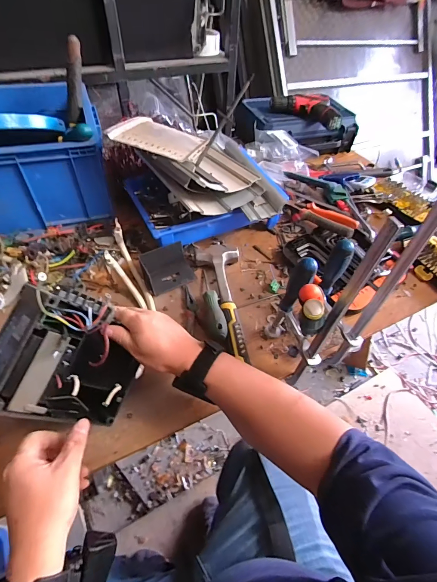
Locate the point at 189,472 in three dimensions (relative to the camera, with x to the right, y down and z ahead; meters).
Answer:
(-0.091, 0.584, 1.012)

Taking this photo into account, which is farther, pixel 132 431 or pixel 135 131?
pixel 135 131

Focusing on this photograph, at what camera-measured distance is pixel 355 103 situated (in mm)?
1747

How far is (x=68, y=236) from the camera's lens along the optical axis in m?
0.687

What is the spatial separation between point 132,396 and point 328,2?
76.80 inches

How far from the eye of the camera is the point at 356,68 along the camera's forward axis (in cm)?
167.1

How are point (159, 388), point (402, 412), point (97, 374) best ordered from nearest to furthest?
point (97, 374) < point (159, 388) < point (402, 412)

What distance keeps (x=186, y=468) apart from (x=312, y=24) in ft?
6.555

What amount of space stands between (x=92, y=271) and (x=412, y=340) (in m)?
1.323

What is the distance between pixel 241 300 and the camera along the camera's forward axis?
616 millimetres

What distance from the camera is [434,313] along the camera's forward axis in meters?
1.406

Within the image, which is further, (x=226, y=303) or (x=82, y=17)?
(x=82, y=17)

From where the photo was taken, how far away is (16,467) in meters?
0.306

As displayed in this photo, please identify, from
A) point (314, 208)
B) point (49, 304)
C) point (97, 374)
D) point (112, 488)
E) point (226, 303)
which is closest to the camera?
point (49, 304)

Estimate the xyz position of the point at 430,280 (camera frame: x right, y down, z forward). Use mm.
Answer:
(445, -21, 647)

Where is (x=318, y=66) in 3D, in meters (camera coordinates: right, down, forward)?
(0.521, -1.162, 1.621)

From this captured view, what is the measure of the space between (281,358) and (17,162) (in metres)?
0.589

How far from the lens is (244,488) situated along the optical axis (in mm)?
570

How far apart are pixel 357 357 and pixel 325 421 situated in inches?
40.47

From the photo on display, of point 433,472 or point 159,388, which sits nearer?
point 159,388

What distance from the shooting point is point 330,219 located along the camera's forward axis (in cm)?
70.0

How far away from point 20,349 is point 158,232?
1.079 ft

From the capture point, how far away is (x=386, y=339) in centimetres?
133.7
